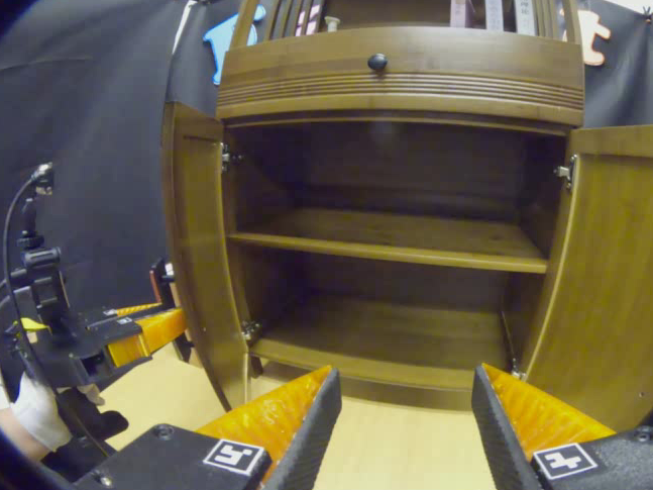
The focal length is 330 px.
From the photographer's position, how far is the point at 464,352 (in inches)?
23.75

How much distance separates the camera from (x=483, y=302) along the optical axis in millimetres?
770

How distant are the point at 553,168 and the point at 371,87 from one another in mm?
307

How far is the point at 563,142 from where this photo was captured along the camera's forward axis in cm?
33.7

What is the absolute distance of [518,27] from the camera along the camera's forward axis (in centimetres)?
44.1

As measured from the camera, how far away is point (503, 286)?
738 millimetres

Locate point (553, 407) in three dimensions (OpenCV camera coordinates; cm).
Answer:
(7.6, 6.8, 8.0)

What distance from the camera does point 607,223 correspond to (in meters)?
0.235

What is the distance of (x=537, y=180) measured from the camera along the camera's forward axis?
49.4cm

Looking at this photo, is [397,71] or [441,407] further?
[441,407]

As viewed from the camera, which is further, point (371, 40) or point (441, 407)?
point (441, 407)

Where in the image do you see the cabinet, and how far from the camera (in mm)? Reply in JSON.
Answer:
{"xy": [398, 77], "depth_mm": 374}

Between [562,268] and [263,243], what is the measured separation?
1.514ft

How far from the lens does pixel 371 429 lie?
0.498m

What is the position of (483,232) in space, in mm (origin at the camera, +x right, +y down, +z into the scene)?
(294, -27, 552)

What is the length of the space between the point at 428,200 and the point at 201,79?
1000 millimetres

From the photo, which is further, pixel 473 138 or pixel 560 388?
pixel 473 138

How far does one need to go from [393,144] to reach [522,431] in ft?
2.556
